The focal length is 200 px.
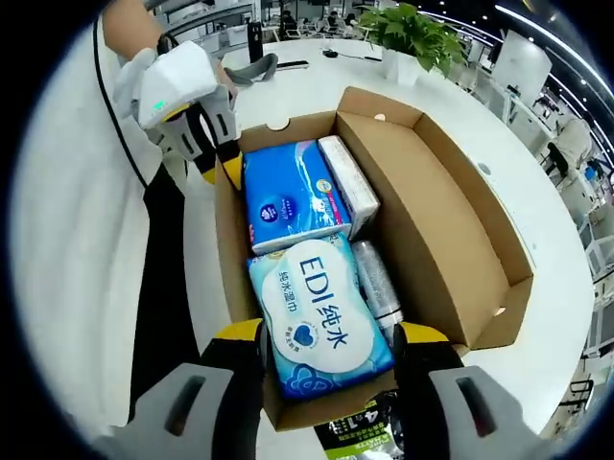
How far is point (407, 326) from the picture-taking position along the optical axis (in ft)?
0.323

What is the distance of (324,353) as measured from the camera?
0.129 metres

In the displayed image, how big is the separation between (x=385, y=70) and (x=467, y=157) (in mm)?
567

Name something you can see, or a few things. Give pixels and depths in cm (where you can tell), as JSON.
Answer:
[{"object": "light-blue wipes pack", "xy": [321, 311], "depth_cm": 14.4}, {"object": "potted green plant", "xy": [414, 34]}, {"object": "cardboard box", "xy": [460, 240], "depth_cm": 17.4}]

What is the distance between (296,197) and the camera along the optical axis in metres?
0.195

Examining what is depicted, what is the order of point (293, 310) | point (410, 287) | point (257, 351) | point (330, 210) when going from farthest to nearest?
point (330, 210) > point (410, 287) > point (293, 310) > point (257, 351)

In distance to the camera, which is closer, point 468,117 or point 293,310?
point 293,310

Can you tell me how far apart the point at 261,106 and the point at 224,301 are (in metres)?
0.427

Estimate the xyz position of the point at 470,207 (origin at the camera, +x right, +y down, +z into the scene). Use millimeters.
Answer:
(198, -37, 221)

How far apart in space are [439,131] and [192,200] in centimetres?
39.9

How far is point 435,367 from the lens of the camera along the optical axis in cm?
6.2

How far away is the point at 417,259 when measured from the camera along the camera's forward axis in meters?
0.155

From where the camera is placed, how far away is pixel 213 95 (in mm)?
141

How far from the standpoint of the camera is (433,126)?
0.827 feet

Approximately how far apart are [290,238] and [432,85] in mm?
884

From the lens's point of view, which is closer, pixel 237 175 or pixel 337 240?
pixel 337 240

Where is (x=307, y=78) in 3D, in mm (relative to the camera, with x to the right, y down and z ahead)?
(-52, -491, 494)

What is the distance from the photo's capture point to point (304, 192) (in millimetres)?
199
